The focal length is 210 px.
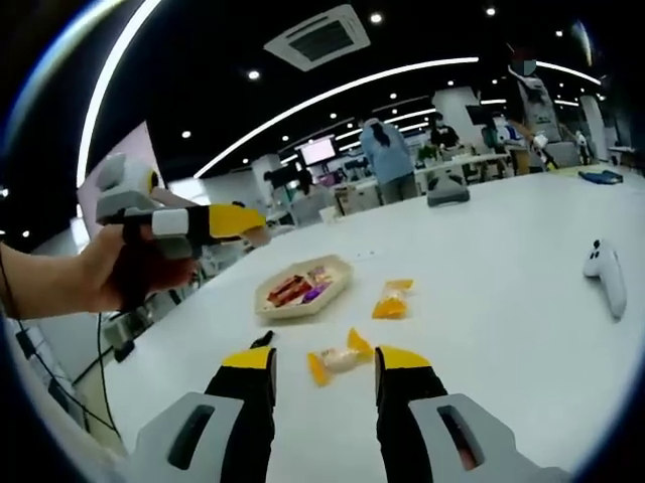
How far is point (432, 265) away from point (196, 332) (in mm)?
529

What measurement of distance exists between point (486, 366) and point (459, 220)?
44.5 centimetres

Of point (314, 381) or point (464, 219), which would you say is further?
point (464, 219)

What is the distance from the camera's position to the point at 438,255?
0.372 m

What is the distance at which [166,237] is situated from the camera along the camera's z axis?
0.140m

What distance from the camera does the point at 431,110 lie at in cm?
432.6

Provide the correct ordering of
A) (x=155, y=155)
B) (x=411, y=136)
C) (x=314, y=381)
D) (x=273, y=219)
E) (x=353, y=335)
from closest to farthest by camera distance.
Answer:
1. (x=314, y=381)
2. (x=353, y=335)
3. (x=155, y=155)
4. (x=273, y=219)
5. (x=411, y=136)

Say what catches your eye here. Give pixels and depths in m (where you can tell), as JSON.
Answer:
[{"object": "wrapped candy", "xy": [338, 358], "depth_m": 0.209}, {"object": "container", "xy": [303, 289]}]

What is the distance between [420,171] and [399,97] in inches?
139.62

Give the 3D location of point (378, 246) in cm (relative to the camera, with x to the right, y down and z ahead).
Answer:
(13.2, -0.9, 53.1)

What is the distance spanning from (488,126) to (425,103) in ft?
9.090

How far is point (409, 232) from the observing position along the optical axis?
54.1 centimetres

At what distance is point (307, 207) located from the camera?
2.303 m

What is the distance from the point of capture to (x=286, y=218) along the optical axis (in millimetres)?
3879

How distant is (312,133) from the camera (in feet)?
16.051

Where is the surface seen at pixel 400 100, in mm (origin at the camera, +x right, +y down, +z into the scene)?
(1957, -3961, 4376)

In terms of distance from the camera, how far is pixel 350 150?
4917 mm
